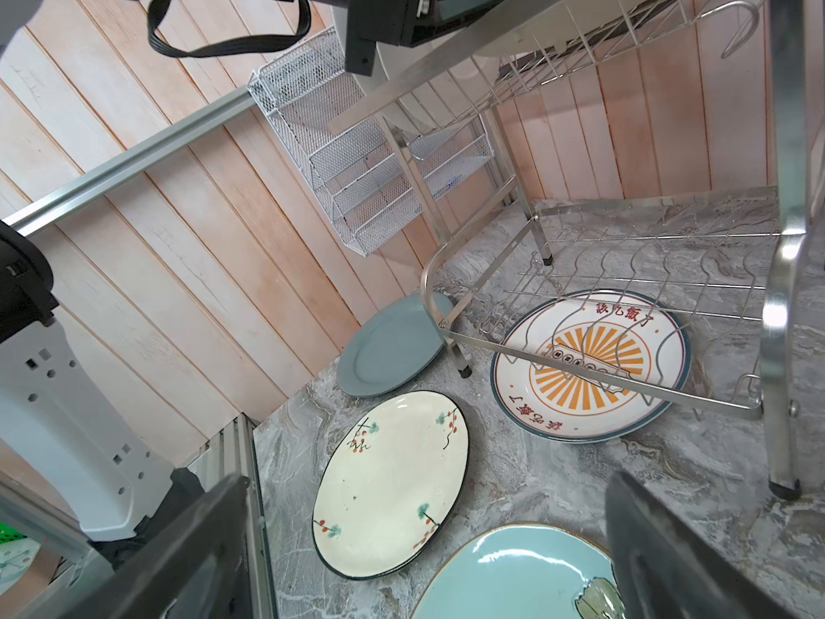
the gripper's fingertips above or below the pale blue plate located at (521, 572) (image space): above
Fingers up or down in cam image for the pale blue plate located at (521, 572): down
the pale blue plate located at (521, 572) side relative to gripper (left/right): right
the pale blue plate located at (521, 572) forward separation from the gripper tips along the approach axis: 4in
